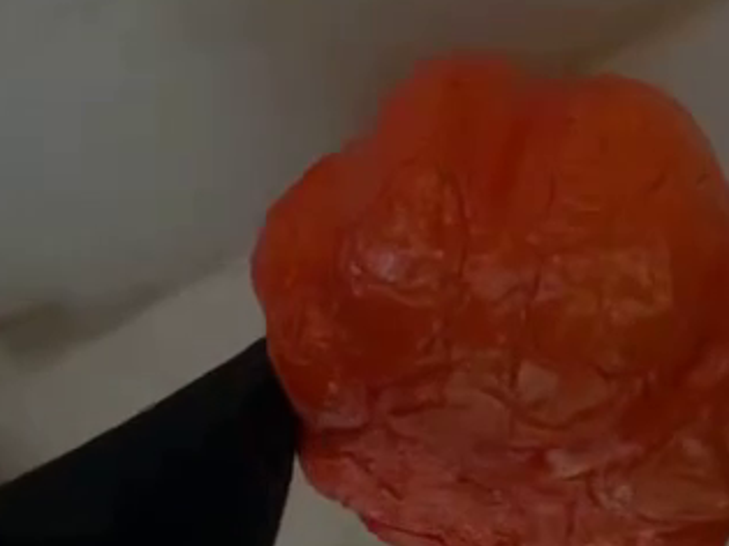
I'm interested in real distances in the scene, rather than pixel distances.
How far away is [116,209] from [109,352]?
0.116 feet

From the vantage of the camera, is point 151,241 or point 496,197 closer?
point 496,197

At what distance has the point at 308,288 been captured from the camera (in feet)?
0.280

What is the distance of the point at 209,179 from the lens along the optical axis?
0.137 meters

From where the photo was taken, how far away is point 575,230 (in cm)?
7.4

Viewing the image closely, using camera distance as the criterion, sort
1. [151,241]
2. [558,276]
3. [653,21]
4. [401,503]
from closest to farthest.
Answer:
[558,276] → [401,503] → [653,21] → [151,241]

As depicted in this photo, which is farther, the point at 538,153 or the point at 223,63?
the point at 223,63

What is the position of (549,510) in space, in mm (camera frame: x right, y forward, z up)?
(22, 89, -28)

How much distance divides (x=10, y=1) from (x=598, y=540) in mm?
116

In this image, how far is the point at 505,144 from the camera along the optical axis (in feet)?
0.259

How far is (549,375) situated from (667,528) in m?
0.028

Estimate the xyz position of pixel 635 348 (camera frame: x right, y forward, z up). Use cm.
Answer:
(2.7, 7.3, -0.8)

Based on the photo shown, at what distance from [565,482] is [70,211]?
0.102 m

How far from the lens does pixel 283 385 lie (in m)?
0.092

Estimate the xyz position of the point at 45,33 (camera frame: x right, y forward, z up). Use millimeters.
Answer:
(-50, 124, 38)

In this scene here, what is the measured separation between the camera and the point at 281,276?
0.289 ft

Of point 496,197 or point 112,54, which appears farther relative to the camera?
point 112,54

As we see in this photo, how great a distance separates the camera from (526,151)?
7.8cm

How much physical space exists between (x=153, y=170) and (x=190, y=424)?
0.233 feet

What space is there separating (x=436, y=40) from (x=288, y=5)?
24 millimetres

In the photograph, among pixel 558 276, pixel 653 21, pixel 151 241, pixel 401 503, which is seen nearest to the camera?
pixel 558 276

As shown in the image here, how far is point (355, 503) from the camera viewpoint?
9.8cm

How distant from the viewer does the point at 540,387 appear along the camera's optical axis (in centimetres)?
7.7
